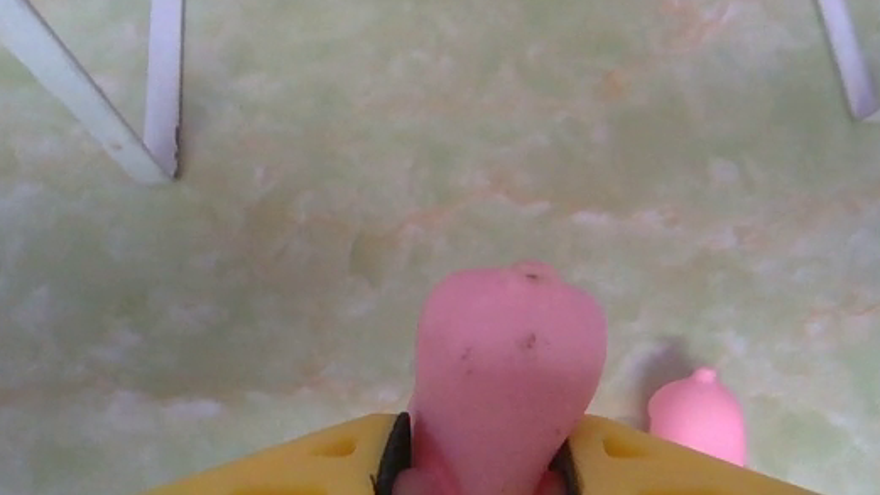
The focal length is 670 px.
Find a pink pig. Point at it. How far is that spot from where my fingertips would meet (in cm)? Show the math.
Where the fingertips would meet: pixel (480, 408), depth: about 9.5 cm
Pink pig: pixel (512, 340), depth: about 7.9 cm
Forward = object depth - fingertip depth = 7.9 - 9.5 = -1.6 cm
Right of the fingertips: about 0.4 cm
Down from the fingertips: about -1.3 cm
Distance = sqrt(forward^2 + right^2 + down^2) = sqrt((-1.6)^2 + 0.4^2 + (-1.3)^2) = 2.1 cm
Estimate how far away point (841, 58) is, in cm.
28.5
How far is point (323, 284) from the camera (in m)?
0.231
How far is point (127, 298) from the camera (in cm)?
22.2
